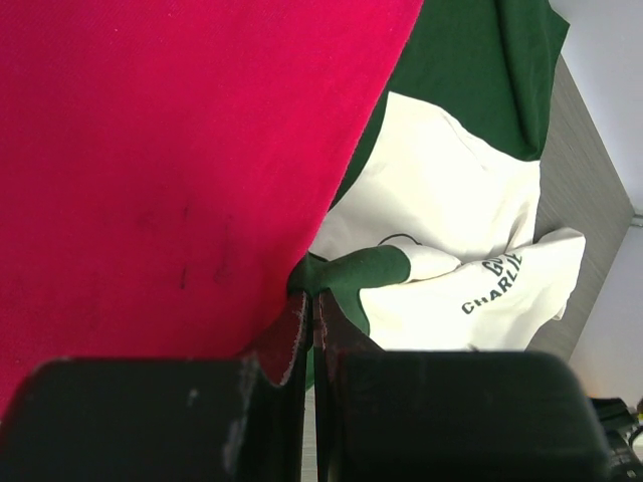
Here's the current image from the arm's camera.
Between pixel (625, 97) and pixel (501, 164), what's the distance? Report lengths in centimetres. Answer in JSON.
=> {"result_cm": 22.9}
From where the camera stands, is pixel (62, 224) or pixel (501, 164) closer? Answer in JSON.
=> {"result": "pixel (62, 224)"}
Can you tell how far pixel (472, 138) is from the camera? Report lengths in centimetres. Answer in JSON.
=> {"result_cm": 40.2}
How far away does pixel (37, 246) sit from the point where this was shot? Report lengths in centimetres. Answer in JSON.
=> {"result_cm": 9.7}
